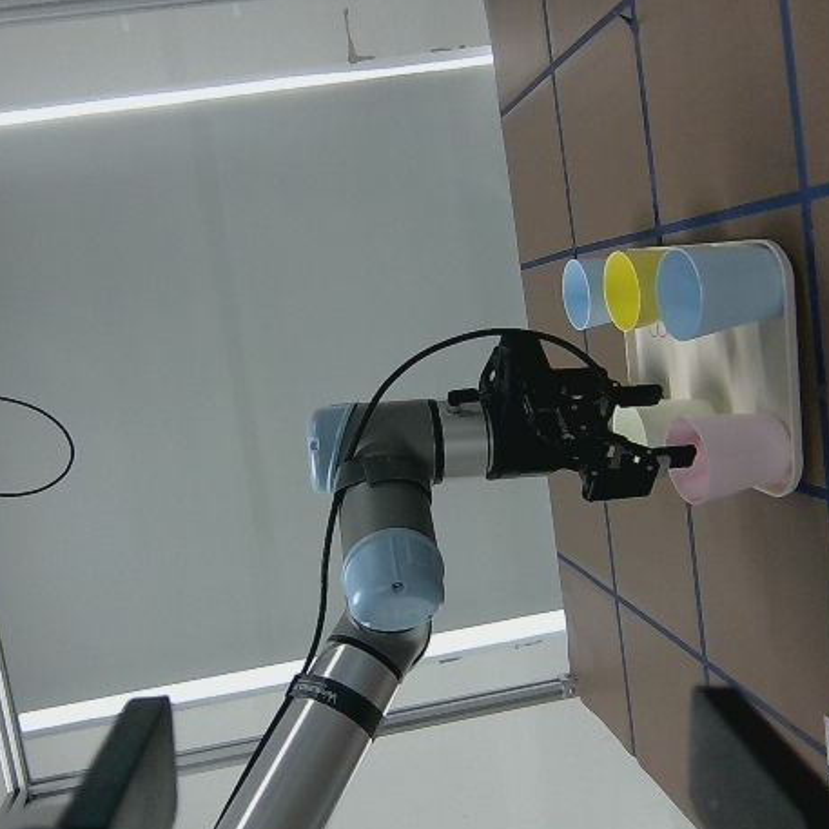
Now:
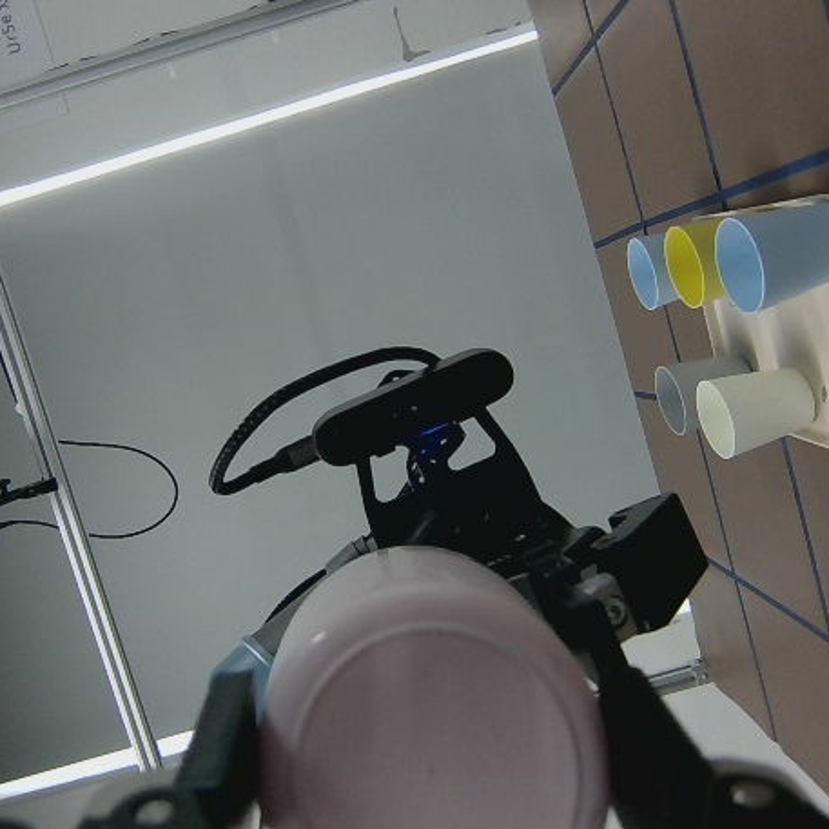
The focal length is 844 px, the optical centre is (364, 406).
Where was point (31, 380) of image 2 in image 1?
out of view
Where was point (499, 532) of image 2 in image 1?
moved
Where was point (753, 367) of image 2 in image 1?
[665, 395]
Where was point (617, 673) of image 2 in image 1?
on the gripper
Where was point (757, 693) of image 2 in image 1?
[621, 709]
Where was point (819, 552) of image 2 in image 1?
[703, 576]
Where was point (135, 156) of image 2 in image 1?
[60, 109]
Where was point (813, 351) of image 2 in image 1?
[726, 385]
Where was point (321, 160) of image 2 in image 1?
[254, 145]
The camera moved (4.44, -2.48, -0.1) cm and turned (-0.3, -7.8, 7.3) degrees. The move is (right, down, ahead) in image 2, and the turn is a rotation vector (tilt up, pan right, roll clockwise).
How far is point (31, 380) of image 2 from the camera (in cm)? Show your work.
Same point in image 1: out of view, so can't triangulate
Depth ≈ 135.1 cm
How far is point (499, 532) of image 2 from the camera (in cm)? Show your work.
Same point in image 1: it moved, so can't triangulate
Depth ≈ 32.1 cm
